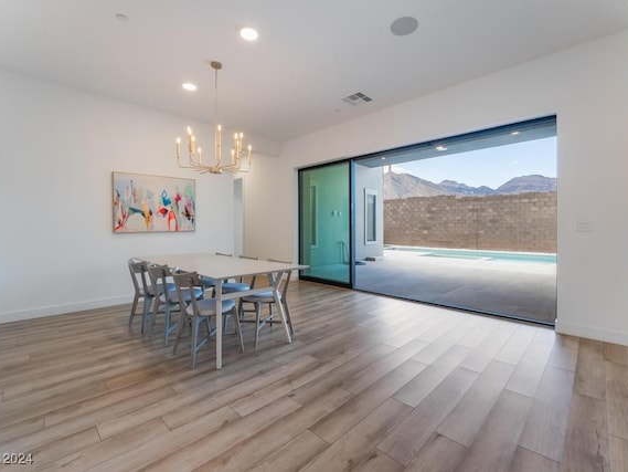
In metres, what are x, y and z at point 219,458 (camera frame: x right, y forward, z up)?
(-0.47, 1.47, -1.12)

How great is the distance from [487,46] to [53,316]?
6120 millimetres

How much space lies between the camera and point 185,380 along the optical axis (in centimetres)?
226

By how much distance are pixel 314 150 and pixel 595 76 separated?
165 inches

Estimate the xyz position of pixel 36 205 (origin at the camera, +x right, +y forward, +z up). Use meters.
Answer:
(-3.59, 3.89, 0.40)

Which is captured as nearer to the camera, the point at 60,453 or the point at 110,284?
the point at 60,453

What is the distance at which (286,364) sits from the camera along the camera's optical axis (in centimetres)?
250

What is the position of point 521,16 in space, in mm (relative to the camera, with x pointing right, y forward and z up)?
(1882, 2558, 1987)

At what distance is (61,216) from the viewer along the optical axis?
4058 mm

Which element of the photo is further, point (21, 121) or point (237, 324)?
point (21, 121)

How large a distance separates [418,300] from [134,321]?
397 cm

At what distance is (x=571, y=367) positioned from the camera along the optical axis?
91.2 inches

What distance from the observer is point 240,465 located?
1.42 meters

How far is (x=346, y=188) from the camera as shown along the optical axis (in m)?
5.62

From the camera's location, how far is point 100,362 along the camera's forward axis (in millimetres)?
2592

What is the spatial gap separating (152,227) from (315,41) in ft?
12.0

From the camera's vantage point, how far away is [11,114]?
147 inches

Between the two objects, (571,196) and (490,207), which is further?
(490,207)

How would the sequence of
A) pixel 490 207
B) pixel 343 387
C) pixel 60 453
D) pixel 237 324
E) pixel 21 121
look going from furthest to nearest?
pixel 490 207, pixel 21 121, pixel 237 324, pixel 343 387, pixel 60 453

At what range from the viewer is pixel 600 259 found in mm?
2843

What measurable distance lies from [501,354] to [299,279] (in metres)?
4.42

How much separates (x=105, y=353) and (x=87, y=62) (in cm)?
323

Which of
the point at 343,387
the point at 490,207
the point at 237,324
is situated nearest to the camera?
the point at 343,387
